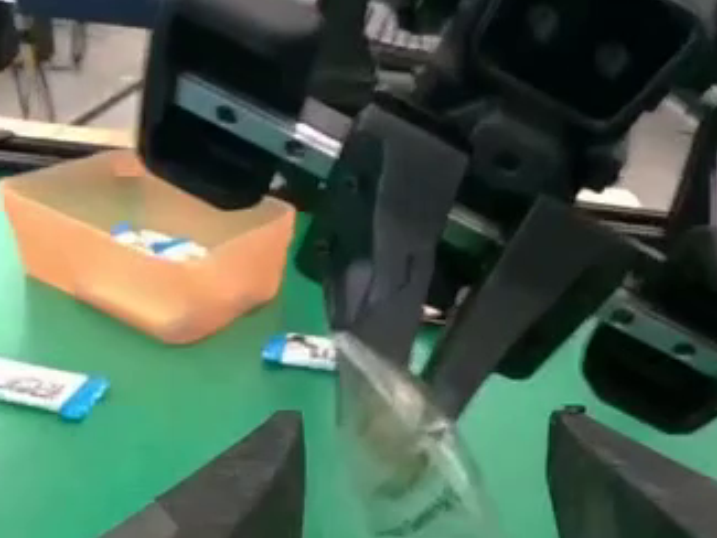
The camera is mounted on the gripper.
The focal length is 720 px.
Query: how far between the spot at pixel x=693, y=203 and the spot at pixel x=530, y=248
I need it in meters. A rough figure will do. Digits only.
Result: 0.57
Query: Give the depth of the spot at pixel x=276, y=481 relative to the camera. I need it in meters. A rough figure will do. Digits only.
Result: 0.08
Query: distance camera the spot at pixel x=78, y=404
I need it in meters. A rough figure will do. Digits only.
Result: 0.39
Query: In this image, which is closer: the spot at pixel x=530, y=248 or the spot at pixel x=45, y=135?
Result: spot at pixel x=530, y=248
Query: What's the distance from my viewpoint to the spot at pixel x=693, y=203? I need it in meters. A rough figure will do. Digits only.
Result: 0.67
